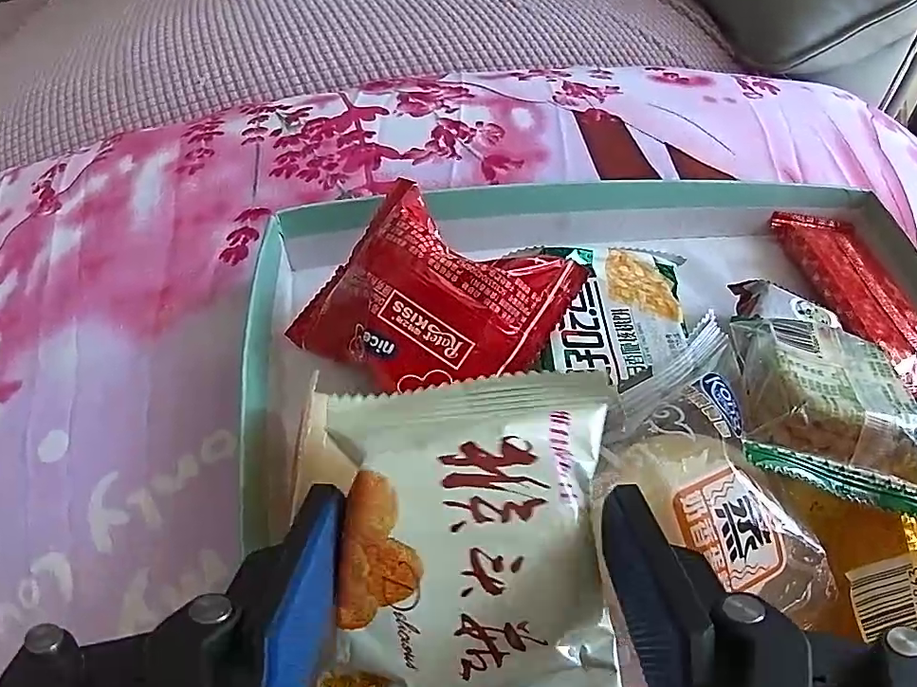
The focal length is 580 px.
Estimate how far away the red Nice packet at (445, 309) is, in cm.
17.7
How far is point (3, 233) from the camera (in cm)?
23.6
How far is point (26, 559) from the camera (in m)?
0.150
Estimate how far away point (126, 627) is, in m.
0.144
